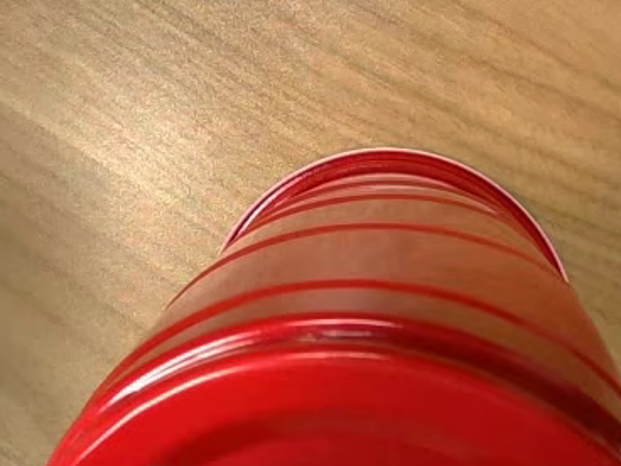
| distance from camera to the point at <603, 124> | 0.151 m |
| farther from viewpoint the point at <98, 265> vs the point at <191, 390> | The point at <98, 265> |
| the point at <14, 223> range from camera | 0.172 m |
